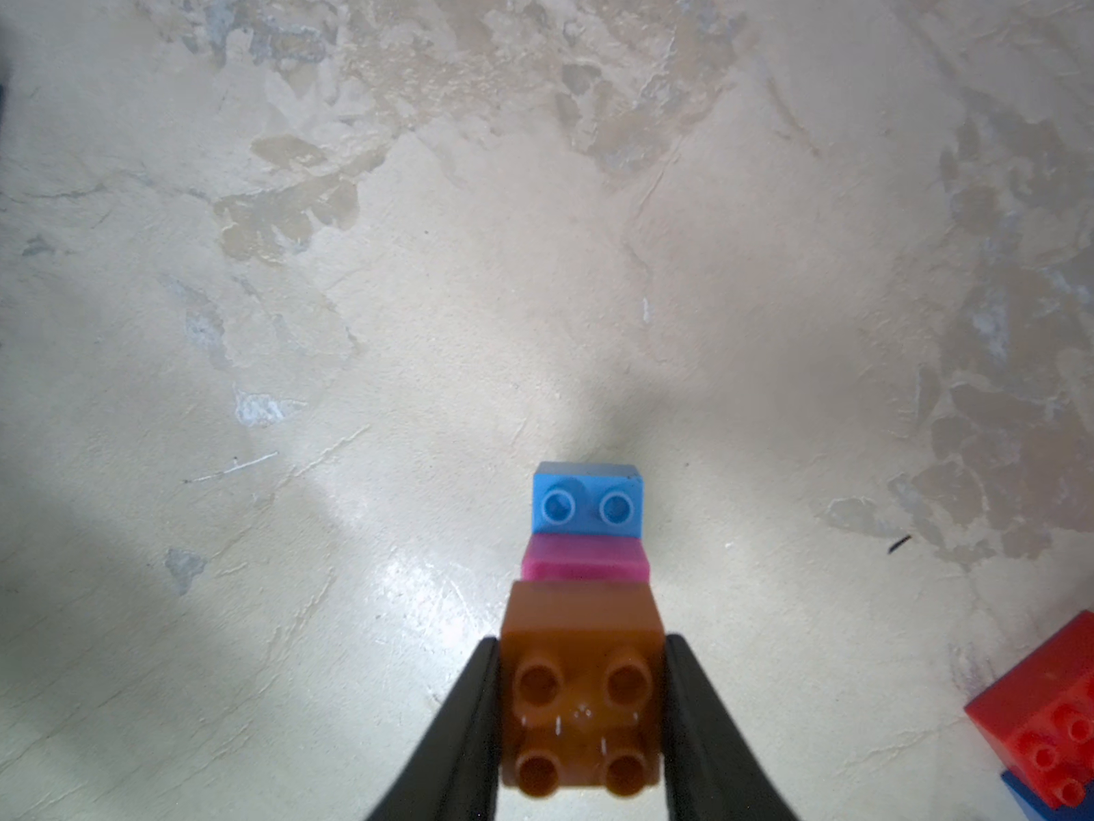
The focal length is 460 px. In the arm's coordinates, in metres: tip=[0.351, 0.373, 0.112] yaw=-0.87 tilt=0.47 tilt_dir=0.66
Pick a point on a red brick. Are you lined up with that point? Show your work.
Red brick: at (1071, 702)
Where the gripper would land: (586, 669)
Error right in the image ≈ 0.187 m
Error up in the image ≈ -0.053 m
Image right, in the arm's axes = (cos(yaw), sin(yaw)) = (cos(-0.87), sin(-0.87)) = (0.645, -0.764)
Image up, in the arm's axes = (-sin(yaw), cos(yaw)) = (0.764, 0.645)
Move = error right * image right + error up * image up = 0.187 * (0.645, -0.764) + (-0.053) * (0.764, 0.645) = (0.080, -0.177) m
New position = tip + move = (0.351, 0.373) + (0.080, -0.177) = (0.431, 0.196) m
Length of the move = sqrt(0.080^2 + (-0.177)^2) = 0.194 m
Lined up (within 0.02 m)? 0.194 >= 0.02, so no
